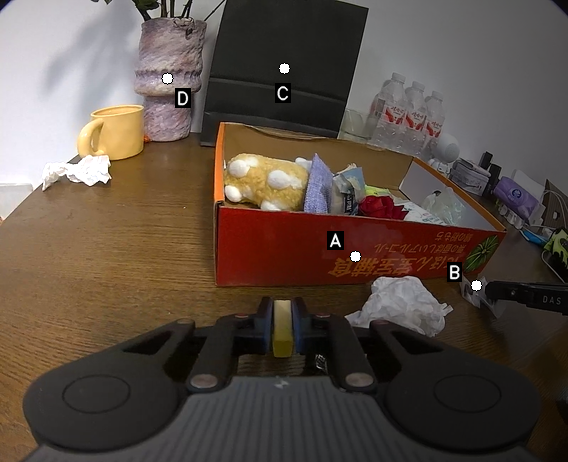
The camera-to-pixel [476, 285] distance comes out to twenty-four centimetres.
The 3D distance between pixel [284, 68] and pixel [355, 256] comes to thirty-seven centimetres.
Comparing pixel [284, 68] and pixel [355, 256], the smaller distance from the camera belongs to pixel [355, 256].
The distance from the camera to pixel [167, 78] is thirty-seven centimetres.
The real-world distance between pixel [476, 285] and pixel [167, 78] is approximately fifty-five centimetres.
